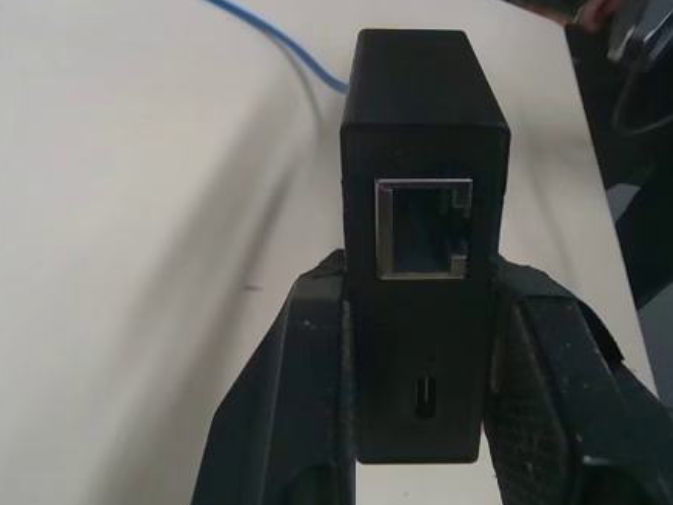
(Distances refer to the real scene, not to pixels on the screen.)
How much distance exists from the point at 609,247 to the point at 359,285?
281mm

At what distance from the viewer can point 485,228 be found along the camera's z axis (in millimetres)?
78

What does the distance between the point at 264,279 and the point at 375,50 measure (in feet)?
0.418

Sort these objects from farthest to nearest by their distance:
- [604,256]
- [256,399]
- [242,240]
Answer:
1. [604,256]
2. [242,240]
3. [256,399]

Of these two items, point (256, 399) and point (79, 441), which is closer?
point (256, 399)

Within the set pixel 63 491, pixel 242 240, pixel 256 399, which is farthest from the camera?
pixel 242 240

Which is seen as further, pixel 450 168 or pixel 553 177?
pixel 553 177

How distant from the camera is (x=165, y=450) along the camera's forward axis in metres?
0.165

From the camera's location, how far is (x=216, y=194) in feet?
0.805

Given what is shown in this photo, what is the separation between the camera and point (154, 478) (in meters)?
0.159

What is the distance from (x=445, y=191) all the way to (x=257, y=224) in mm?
168

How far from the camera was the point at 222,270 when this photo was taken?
0.216m

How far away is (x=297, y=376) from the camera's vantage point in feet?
0.224

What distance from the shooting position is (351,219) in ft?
0.257

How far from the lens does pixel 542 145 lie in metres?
0.382

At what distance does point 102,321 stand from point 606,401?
15.9cm

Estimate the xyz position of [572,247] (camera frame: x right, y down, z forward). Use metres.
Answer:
(0.121, -0.003, 0.308)

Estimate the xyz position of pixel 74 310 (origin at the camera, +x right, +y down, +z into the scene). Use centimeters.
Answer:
(-7.9, 1.7, 18.7)

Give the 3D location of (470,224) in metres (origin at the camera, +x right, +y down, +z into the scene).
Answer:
(0.017, -0.004, 0.078)

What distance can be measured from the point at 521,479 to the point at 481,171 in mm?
37

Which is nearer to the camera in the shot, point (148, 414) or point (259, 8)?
point (148, 414)

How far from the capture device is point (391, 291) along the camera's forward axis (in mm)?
81
